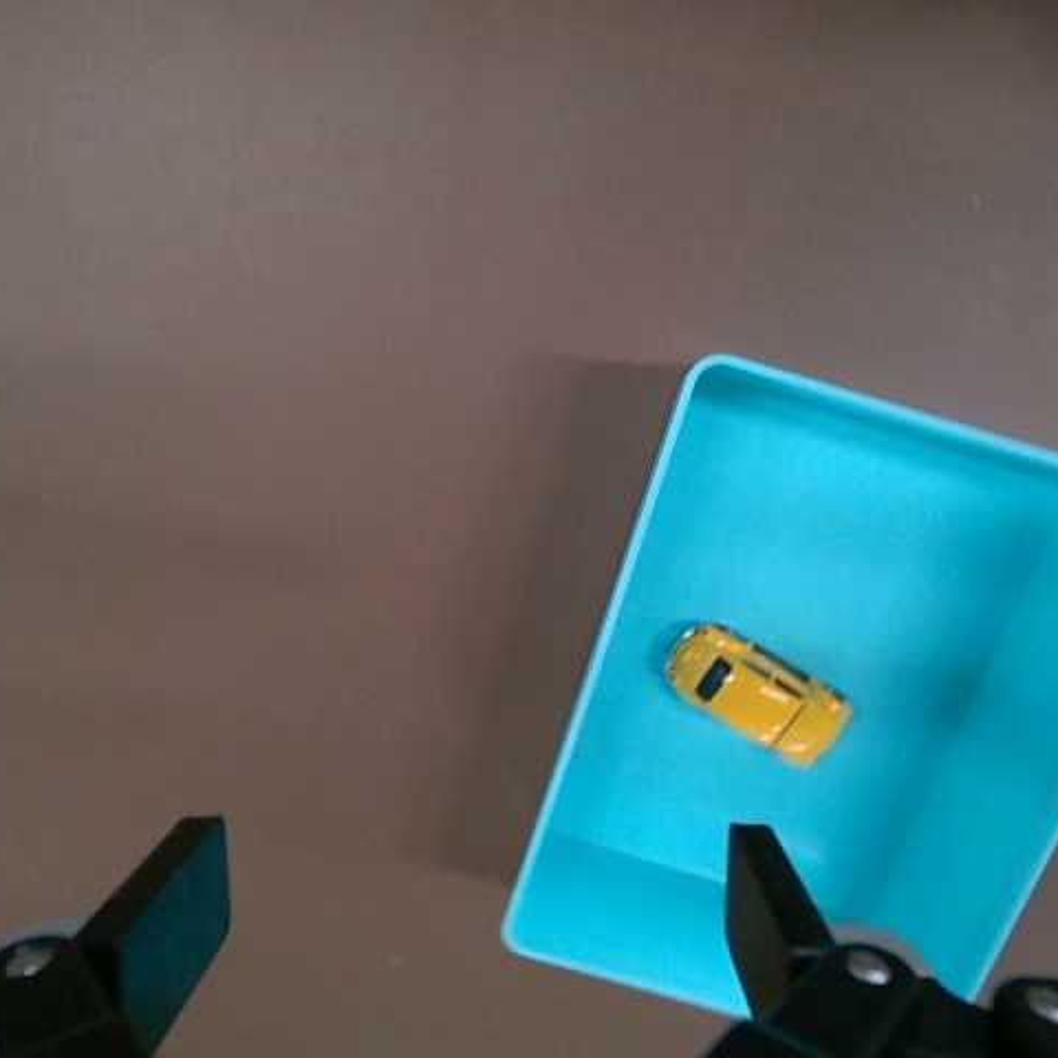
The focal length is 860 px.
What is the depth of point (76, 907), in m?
0.58
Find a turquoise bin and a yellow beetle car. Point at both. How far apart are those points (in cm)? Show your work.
Turquoise bin: pixel (911, 554), depth ~ 47.6 cm
Yellow beetle car: pixel (757, 695), depth ~ 46.7 cm
Gap in the image plane ~ 11.8 cm
Depth gap = 47.6 - 46.7 = 0.9 cm
Distance = sqrt(gap in the image plane**2 + depth gap**2) = sqrt(11.8**2 + 0.9**2) = 11.8 cm
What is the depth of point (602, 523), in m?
0.49
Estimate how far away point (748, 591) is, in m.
0.49
